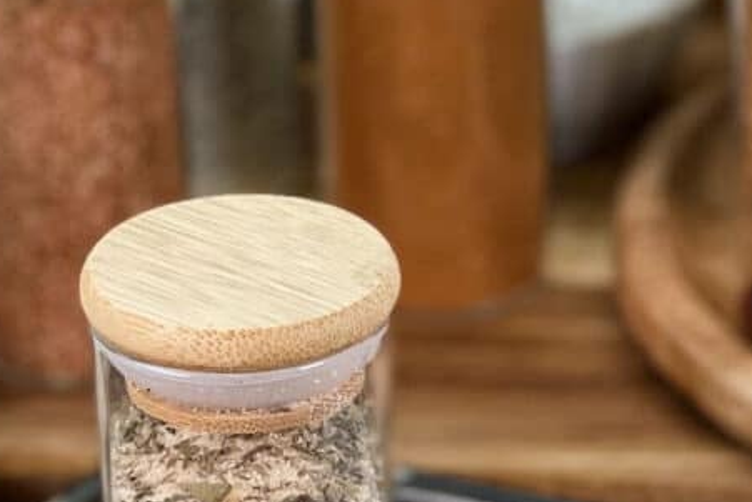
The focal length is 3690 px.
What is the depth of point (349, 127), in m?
0.782
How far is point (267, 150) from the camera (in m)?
0.846
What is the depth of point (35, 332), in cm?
76.7
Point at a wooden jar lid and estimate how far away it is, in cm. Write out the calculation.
Position in the image: (239, 284)
Opposite edges: (79, 291), (399, 277)
Size in pixels = sqrt((399 - 79)^2 + (291 - 277)^2) = 320 px
Actual size: about 4.8 cm
Distance = focal length * actual size / size in pixels = 3690 * 4.8 / 320 = 55.4 cm
